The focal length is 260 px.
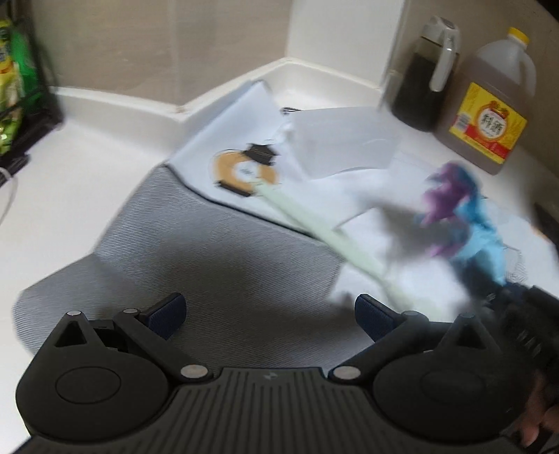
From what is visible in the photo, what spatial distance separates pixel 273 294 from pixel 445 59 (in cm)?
36.7

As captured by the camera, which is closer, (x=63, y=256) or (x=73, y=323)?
(x=73, y=323)

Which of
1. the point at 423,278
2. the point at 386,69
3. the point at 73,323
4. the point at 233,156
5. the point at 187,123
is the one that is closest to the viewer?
the point at 73,323

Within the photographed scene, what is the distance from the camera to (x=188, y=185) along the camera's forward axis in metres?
0.21

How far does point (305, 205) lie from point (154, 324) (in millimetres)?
151

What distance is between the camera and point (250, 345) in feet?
0.47

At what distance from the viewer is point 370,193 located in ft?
0.75

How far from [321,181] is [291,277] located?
102 millimetres

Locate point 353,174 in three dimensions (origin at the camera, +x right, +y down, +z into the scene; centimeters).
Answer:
(7.7, -5.9, 24.3)

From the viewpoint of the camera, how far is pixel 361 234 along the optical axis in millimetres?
195

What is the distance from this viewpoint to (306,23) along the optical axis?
0.27 m

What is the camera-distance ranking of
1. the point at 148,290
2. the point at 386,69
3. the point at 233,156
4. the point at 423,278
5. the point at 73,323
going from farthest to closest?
the point at 386,69
the point at 233,156
the point at 423,278
the point at 148,290
the point at 73,323

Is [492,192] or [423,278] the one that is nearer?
[423,278]

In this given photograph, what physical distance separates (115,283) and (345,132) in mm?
225

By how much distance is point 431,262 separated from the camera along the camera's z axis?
18.6 cm

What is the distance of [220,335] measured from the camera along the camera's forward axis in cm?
14.6

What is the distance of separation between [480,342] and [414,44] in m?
0.45

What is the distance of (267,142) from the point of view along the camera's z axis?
0.862ft

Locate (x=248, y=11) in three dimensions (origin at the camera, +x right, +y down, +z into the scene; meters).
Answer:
(-0.028, -0.239, 0.203)

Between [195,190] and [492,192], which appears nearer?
[195,190]

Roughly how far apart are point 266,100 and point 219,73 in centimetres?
6.4

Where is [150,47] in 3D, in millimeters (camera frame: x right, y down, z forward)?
(-108, -163, 165)

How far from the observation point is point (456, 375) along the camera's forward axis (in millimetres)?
49
